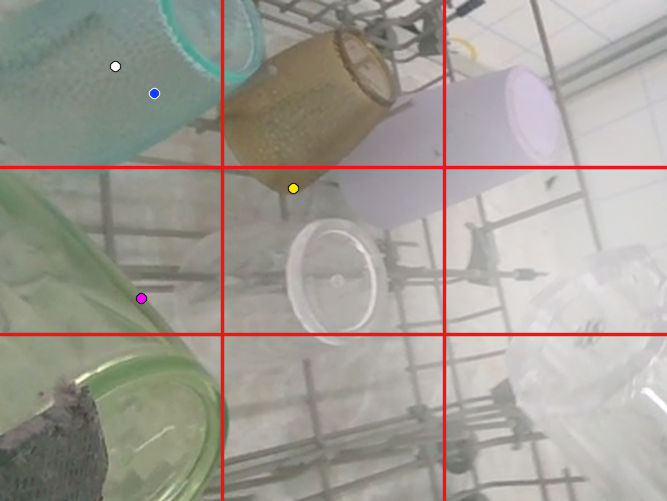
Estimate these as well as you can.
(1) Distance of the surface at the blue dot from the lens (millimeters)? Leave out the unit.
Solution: 262
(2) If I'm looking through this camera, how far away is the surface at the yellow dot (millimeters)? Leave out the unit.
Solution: 379
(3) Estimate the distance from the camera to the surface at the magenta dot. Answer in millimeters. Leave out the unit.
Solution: 215
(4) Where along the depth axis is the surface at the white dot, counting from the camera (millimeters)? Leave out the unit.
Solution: 256
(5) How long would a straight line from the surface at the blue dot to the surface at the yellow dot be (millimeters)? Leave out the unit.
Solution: 128
